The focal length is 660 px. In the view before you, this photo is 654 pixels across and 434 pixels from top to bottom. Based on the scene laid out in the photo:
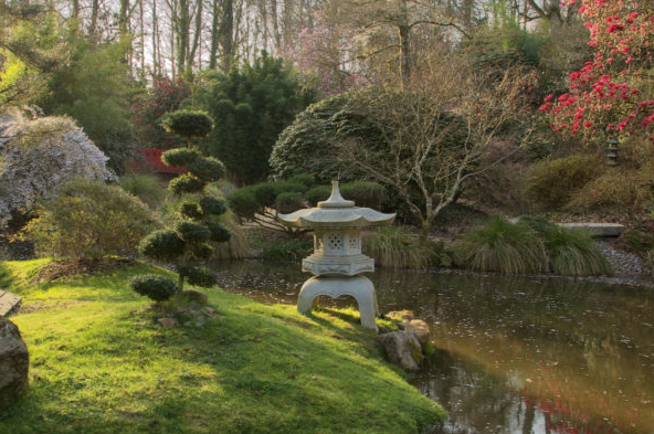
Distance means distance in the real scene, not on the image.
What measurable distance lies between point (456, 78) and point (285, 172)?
4.19 meters

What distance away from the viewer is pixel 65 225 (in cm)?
718

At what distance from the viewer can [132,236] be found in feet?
24.4

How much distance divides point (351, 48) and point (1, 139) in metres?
10.5

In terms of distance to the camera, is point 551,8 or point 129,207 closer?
point 129,207

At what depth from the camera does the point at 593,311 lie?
817cm

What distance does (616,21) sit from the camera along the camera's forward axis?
10.5m

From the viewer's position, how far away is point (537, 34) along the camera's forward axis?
19360mm

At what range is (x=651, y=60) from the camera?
1411 cm

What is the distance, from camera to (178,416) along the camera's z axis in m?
3.81

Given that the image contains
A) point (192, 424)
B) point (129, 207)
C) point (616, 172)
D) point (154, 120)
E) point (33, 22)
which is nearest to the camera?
point (192, 424)

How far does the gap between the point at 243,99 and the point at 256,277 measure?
24.3 ft

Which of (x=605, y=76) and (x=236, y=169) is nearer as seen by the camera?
(x=605, y=76)

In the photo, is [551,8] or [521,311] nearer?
[521,311]

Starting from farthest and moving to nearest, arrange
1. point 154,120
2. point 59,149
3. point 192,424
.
point 154,120 → point 59,149 → point 192,424

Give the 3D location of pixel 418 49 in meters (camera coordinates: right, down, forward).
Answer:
(2.35, -4.36, 17.32)

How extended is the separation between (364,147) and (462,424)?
944 cm

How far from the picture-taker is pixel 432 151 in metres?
13.7

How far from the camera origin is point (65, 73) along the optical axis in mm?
14569

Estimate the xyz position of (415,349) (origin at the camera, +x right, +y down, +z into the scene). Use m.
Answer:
(0.79, 1.19, 5.92)

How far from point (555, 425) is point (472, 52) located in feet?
46.3

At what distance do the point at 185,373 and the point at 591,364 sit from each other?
12.2ft

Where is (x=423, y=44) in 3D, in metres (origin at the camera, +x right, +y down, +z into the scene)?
(2.59, -4.66, 18.03)
